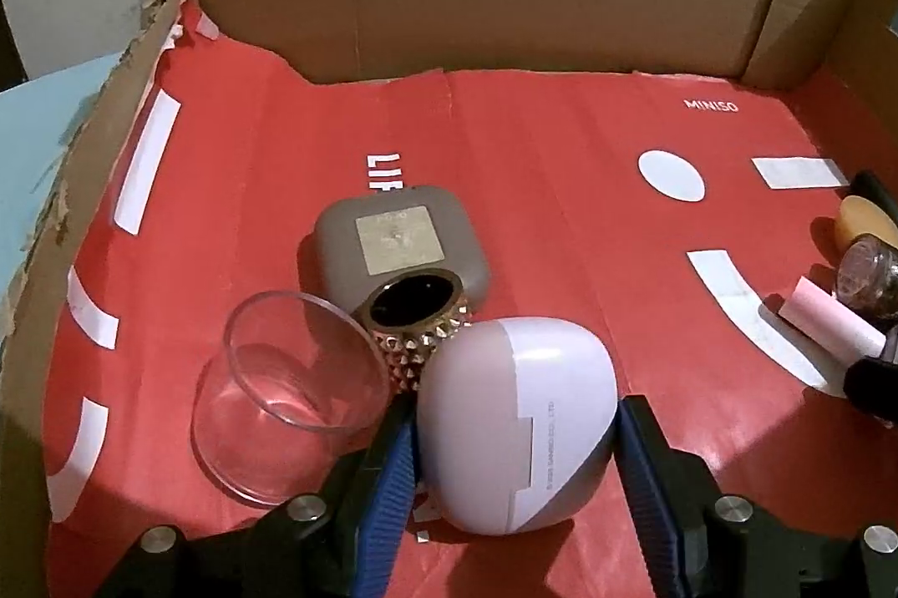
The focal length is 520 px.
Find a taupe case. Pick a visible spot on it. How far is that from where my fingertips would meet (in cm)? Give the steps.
Where the fingertips would meet: pixel (516, 413), depth: about 13.1 cm
Taupe case: pixel (401, 255), depth: about 14.4 cm
Ahead = object depth - fingertip depth = 14.4 - 13.1 = 1.3 cm
Right of the fingertips: about -3.3 cm
Down from the fingertips: about -4.2 cm
Total distance = sqrt(ahead^2 + right^2 + down^2) = sqrt(1.3^2 + (-3.3)^2 + (-4.2)^2) = 5.5 cm
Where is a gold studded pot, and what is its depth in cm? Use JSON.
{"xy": [422, 321], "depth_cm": 12.7}
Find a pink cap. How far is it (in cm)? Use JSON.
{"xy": [839, 326], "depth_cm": 15.8}
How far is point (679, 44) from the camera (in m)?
0.246
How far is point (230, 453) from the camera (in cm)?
11.0
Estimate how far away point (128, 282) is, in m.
0.110
